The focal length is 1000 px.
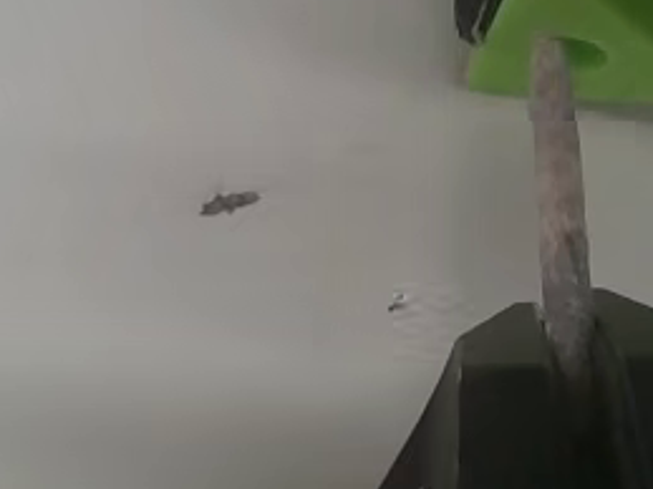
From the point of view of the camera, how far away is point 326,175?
131 millimetres

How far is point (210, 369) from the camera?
122 millimetres

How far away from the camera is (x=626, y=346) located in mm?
74

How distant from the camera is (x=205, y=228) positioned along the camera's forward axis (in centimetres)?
12.9

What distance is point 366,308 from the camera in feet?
0.406

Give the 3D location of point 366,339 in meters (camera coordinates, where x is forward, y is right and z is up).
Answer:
(0.122, 0.005, -0.012)

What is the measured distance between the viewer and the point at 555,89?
0.390ft

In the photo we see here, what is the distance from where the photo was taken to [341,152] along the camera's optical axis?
0.434 feet

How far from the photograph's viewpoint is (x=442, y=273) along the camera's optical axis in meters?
0.126

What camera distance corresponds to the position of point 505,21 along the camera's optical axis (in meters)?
0.123
